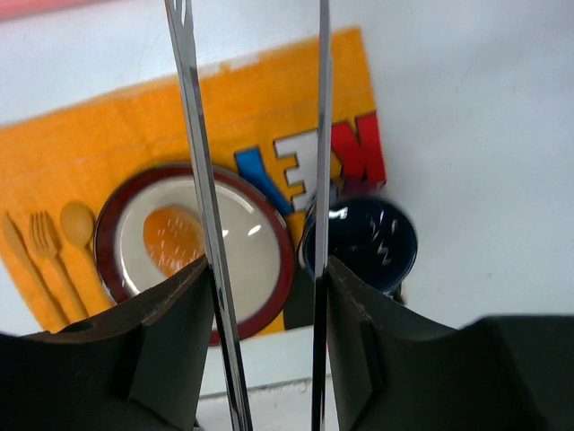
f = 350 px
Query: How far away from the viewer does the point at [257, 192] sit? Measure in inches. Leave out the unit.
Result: 13.1
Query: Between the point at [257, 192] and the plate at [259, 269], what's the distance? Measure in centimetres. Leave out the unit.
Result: 8.4
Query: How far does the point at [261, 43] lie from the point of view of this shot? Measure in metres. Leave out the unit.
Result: 0.304
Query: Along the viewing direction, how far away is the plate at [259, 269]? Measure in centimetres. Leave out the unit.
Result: 36.4
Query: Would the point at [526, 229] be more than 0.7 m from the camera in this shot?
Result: no
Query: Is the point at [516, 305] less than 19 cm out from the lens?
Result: no
